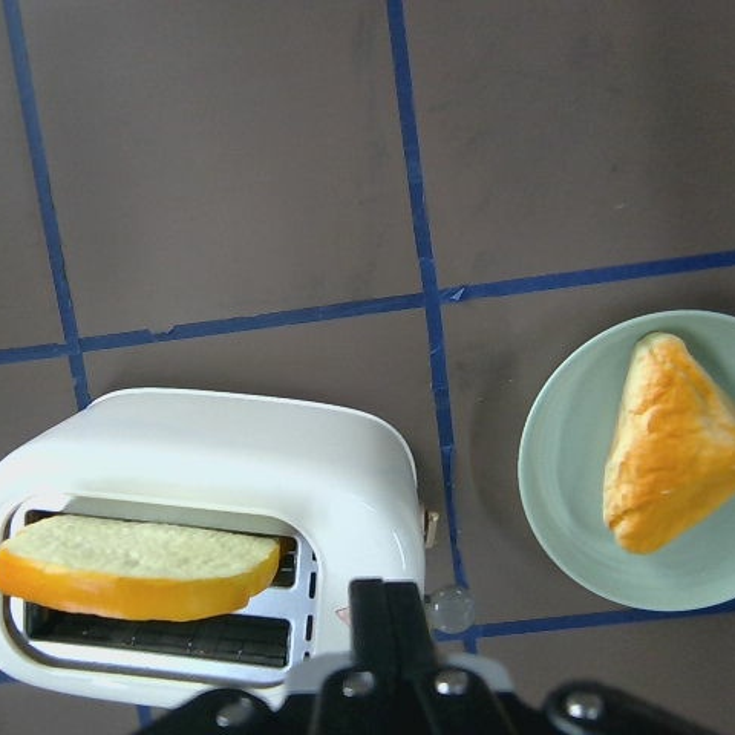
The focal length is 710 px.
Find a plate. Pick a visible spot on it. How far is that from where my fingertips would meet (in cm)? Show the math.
Where the fingertips would meet: at (384, 629), depth ~ 16.0 cm
Plate: at (558, 461), depth ~ 47.5 cm
Ahead = object depth - fingertip depth = 47.5 - 16.0 = 31.5 cm
Right of the fingertips ~ 13.8 cm
Down from the fingertips ~ 0.6 cm
Total distance = sqrt(ahead**2 + right**2 + down**2) = sqrt(31.5**2 + 13.8**2 + 0.6**2) = 34.4 cm
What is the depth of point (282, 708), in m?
0.113
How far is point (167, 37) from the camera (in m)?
0.451
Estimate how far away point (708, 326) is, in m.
0.449
